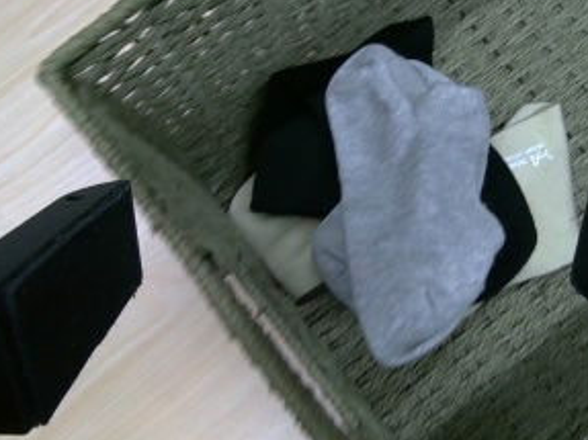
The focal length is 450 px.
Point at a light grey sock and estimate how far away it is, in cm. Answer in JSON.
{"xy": [408, 240], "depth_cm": 16.6}
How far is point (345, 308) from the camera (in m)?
0.245
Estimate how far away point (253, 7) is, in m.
0.195
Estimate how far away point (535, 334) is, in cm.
24.1
